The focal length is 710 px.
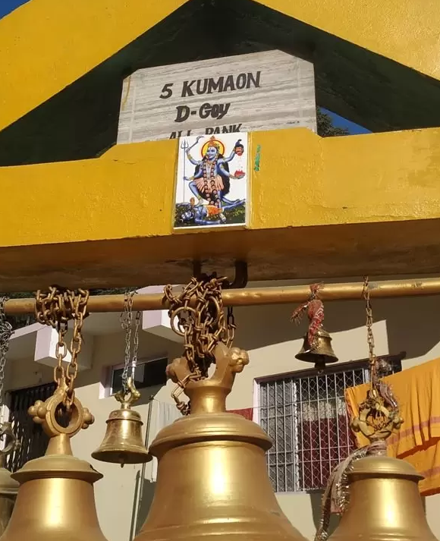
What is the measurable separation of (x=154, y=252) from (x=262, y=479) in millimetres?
1714

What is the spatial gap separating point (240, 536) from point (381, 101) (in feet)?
10.2

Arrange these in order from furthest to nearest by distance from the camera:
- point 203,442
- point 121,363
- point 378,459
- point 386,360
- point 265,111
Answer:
point 121,363 > point 386,360 > point 265,111 > point 378,459 > point 203,442

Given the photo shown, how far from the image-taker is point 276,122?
13.7 feet

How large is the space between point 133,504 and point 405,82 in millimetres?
7894

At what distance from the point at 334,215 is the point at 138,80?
5.75ft

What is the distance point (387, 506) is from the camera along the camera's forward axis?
325 centimetres

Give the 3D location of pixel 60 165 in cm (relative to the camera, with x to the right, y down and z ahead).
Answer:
(-95, -63, 415)

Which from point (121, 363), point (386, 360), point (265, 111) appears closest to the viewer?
point (265, 111)

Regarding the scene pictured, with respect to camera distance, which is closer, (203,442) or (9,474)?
(203,442)

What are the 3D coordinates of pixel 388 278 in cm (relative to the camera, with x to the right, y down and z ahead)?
(207, 10, 877)

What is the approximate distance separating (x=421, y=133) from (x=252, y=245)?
3.56 feet

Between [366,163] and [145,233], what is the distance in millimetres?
1249

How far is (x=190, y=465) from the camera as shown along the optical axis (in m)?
2.56

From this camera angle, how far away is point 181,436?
258 cm

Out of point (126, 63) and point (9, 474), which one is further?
point (126, 63)

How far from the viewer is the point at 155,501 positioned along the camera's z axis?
2651mm

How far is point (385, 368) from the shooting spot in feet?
13.9

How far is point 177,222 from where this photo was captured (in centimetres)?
381

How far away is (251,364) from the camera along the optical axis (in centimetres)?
995

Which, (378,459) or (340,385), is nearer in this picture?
(378,459)

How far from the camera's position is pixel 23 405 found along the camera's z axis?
12831 millimetres

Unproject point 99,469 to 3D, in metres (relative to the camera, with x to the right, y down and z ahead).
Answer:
(-1.80, 2.95, 10.69)
